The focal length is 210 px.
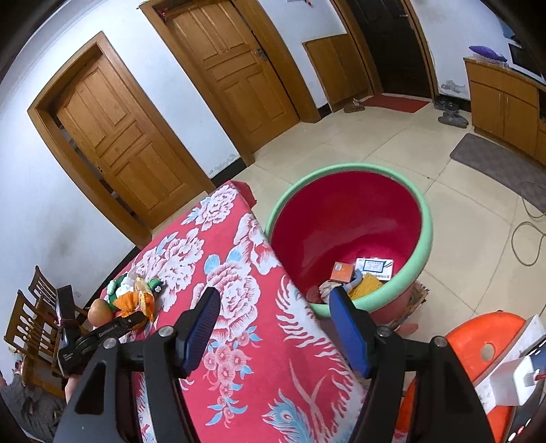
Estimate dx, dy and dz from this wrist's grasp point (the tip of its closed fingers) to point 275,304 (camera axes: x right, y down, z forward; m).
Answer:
(0.001, 0.035, 0.085)

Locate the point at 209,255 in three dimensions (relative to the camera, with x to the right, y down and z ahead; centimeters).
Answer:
(-10.4, 3.0, 32.5)

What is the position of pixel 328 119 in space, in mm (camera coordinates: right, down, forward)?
(575, -1231, 1899)

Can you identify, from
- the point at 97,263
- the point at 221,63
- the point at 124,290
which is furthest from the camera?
the point at 97,263

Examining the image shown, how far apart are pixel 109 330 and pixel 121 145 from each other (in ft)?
6.666

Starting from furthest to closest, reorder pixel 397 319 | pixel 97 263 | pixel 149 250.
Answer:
pixel 97 263 → pixel 149 250 → pixel 397 319

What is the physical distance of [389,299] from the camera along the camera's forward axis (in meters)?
0.175

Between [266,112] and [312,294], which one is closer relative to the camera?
[312,294]

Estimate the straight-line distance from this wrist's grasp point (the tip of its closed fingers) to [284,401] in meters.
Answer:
0.108

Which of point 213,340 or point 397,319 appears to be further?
point 397,319

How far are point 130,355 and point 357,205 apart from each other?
1.263 feet

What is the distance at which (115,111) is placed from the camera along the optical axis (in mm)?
1240

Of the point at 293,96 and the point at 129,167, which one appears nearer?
the point at 129,167

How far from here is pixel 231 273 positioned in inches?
10.80

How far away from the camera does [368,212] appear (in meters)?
0.365

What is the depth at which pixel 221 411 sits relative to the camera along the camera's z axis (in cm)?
15.1

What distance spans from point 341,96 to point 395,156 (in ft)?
4.481

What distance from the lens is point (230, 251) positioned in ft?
1.004

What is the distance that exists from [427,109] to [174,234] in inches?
87.60

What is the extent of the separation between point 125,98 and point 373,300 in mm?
2190

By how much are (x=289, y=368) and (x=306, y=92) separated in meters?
2.281

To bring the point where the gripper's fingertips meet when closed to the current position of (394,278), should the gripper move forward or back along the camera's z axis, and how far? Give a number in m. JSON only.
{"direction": "forward", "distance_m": 0.047}

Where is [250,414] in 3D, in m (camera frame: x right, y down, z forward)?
(-0.022, 0.165, 0.141)

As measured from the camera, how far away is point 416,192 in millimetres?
216

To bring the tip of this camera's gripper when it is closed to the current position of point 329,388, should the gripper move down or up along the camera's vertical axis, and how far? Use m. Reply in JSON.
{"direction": "down", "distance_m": 0.087}

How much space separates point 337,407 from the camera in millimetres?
120

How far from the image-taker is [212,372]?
187 mm
